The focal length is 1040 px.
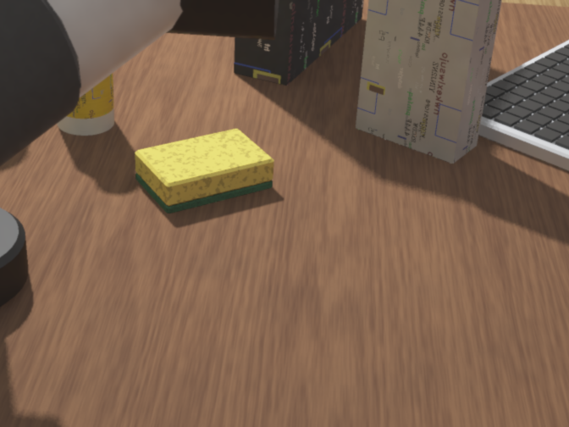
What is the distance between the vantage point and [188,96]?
913 mm

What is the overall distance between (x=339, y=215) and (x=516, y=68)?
1.017ft

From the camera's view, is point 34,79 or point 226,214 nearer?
point 34,79

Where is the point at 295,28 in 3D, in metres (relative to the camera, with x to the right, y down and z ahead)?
(0.009, -0.165, 0.923)

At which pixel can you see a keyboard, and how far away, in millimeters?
[568, 99], 910 millimeters

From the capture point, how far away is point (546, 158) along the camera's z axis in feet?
2.757

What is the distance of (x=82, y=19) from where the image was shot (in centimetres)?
30.4

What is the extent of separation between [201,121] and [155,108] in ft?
0.148

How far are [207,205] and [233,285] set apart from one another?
4.00 inches

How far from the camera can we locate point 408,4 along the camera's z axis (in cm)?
79.8

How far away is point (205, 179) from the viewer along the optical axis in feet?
2.446

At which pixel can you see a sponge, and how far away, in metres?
(203, 170), 0.750 metres

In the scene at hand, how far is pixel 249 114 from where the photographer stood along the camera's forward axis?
0.888 m

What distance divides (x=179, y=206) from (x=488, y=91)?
324 mm

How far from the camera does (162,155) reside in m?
0.766

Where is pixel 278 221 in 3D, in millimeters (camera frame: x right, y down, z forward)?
(-4, 6, 744)

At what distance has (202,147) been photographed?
780 millimetres
